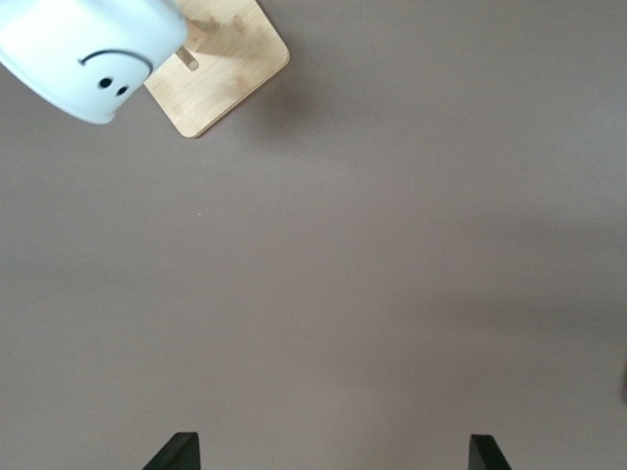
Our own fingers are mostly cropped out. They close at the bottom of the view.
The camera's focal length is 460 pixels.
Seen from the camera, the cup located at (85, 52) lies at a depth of 0.26 m.
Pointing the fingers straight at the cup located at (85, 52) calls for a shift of 0.15 m left and 0.19 m up.
